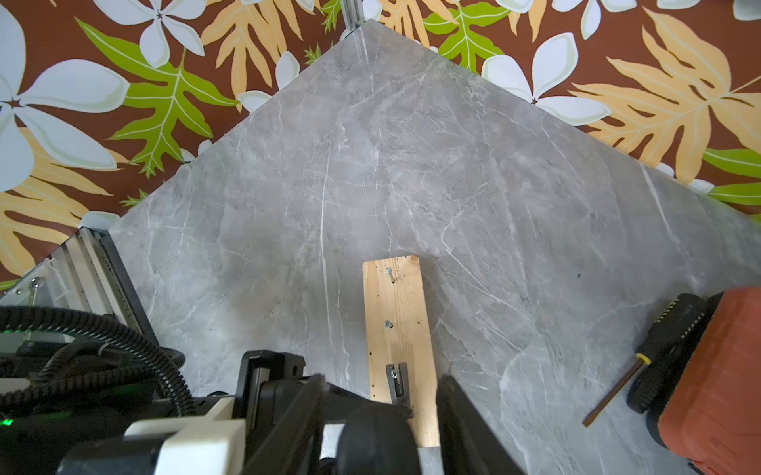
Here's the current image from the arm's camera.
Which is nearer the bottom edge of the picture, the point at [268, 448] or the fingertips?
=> The point at [268, 448] is closer to the bottom edge than the fingertips.
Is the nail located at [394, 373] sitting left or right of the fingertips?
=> I'd say right.
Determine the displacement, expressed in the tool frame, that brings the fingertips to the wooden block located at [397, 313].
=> The TCP reaches the wooden block located at [397, 313] after a tool-frame translation of 21 mm right, 142 mm down and 198 mm forward.
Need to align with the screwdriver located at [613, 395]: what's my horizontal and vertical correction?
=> Move 266 mm right and 199 mm down to align with the screwdriver located at [613, 395].
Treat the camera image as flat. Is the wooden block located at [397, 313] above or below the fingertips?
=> The wooden block located at [397, 313] appears above the fingertips in the camera image.
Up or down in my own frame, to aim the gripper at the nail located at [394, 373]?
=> To aim directly at the nail located at [394, 373], the end effector must shift, in its own frame, down.
